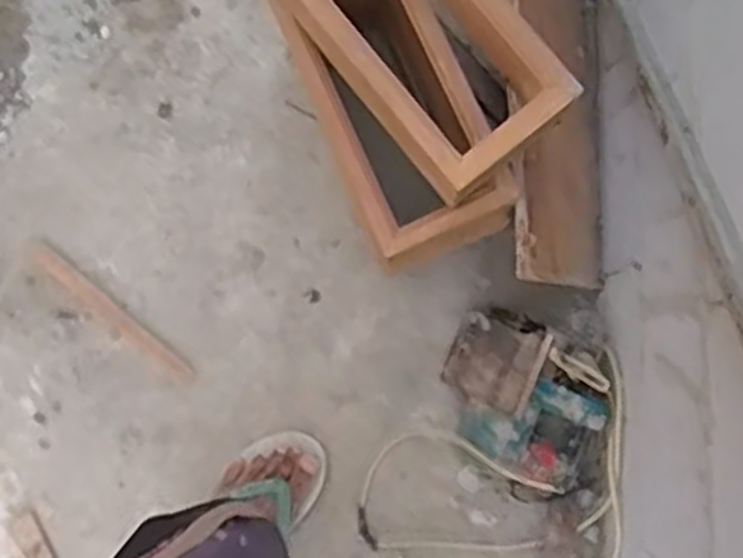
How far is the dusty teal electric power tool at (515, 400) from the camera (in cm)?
115.4
